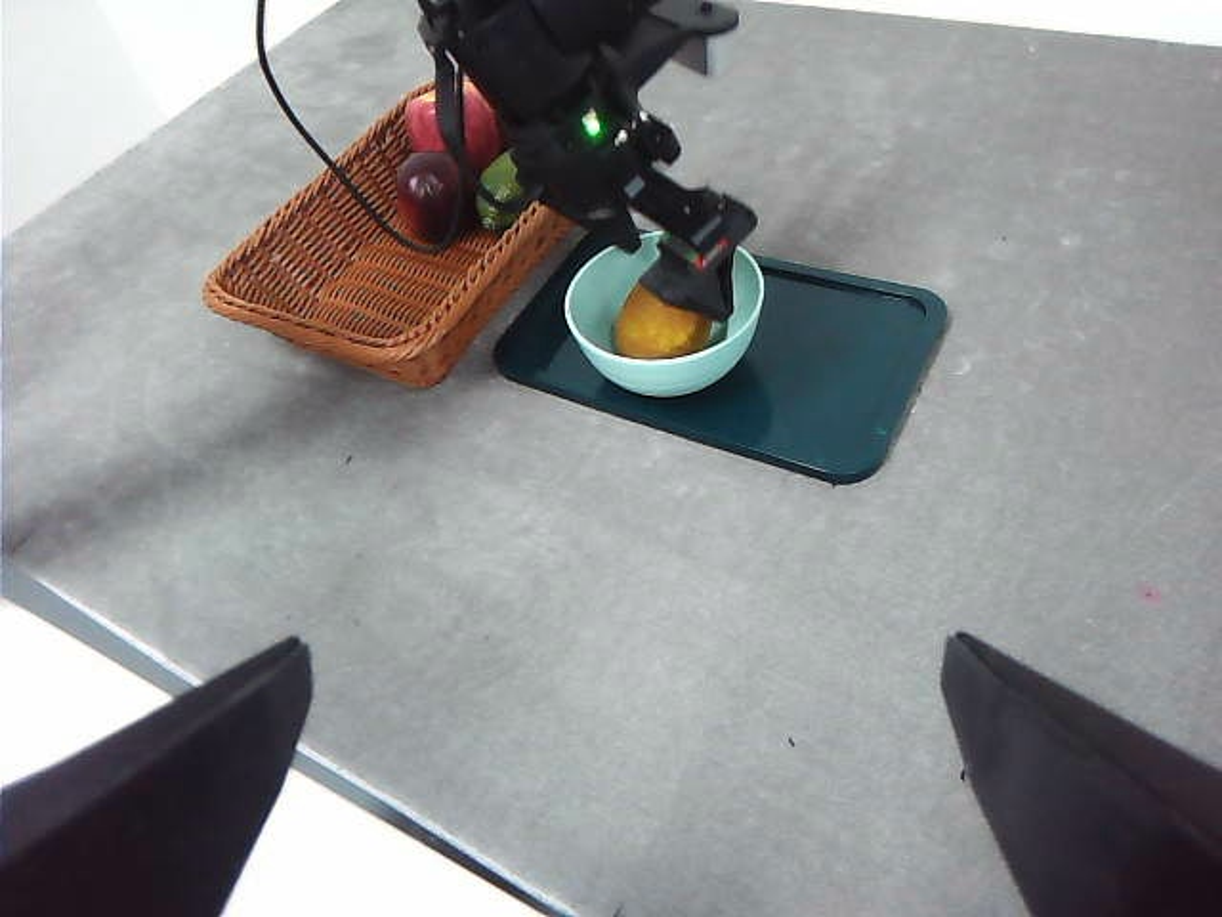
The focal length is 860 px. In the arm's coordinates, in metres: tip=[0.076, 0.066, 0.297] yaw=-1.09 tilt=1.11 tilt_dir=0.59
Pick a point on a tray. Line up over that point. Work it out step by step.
Tray: at (841, 384)
Where the gripper would land: below the picture
Error right in the picture ≈ 0.078 m
Error up in the picture ≈ 0.321 m
Picture right, in the arm's axes = (cos(yaw), sin(yaw)) = (cos(-1.09), sin(-1.09)) = (0.462, -0.887)
Picture up, in the arm's axes = (-sin(yaw), cos(yaw)) = (0.887, 0.462)
Move = error right × picture right + error up × picture up = 0.078 × (0.462, -0.887) + 0.321 × (0.887, 0.462) = (0.321, 0.079) m
New position = tip + move = (0.076, 0.066) + (0.321, 0.079) = (0.397, 0.145) m
Distance to move = √(0.321² + 0.079²) = 0.331 m
Lined up before moving (within 0.02 m)? 0.331 ≥ 0.02, so no
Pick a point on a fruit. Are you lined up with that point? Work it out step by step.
Fruit: at (646, 329)
Where the gripper would land: below the picture
Error right in the picture ≈ -0.033 m
Error up in the picture ≈ 0.339 m
Picture right, in the arm's axes = (cos(yaw), sin(yaw)) = (cos(-1.09), sin(-1.09)) = (0.462, -0.887)
Picture up, in the arm's axes = (-sin(yaw), cos(yaw)) = (0.887, 0.462)
Move = error right × picture right + error up × picture up = -0.033 × (0.462, -0.887) + 0.339 × (0.887, 0.462) = (0.285, 0.186) m
New position = tip + move = (0.076, 0.066) + (0.285, 0.186) = (0.361, 0.252) m
Distance to move = √(0.285² + 0.186²) = 0.340 m
Lined up (within 0.02 m)? 0.340 ≥ 0.02, so no
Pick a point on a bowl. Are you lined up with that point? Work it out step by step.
Bowl: at (602, 306)
Where the gripper would land: below the picture
Error right in the picture ≈ -0.062 m
Error up in the picture ≈ 0.371 m
Picture right, in the arm's axes = (cos(yaw), sin(yaw)) = (cos(-1.09), sin(-1.09)) = (0.462, -0.887)
Picture up, in the arm's axes = (-sin(yaw), cos(yaw)) = (0.887, 0.462)
Move = error right × picture right + error up × picture up = -0.062 × (0.462, -0.887) + 0.371 × (0.887, 0.462) = (0.300, 0.226) m
New position = tip + move = (0.076, 0.066) + (0.300, 0.226) = (0.376, 0.292) m
Distance to move = √(0.300² + 0.226²) = 0.376 m
Lined up (within 0.02 m)? 0.376 ≥ 0.02, so no
